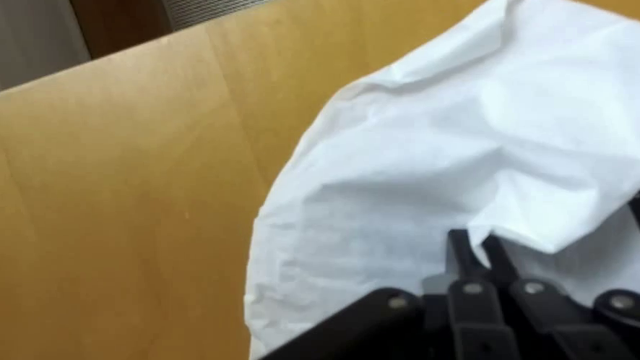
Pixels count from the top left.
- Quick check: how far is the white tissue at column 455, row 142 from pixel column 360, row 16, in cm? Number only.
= 6.4
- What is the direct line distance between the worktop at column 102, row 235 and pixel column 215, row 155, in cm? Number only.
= 4.8
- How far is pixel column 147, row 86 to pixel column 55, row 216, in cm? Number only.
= 5.6
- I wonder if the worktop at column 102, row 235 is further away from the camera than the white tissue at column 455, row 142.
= Yes.
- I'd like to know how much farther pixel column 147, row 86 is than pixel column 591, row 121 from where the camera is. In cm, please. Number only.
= 4.3
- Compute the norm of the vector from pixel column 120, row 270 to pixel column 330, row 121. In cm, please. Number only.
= 9.3
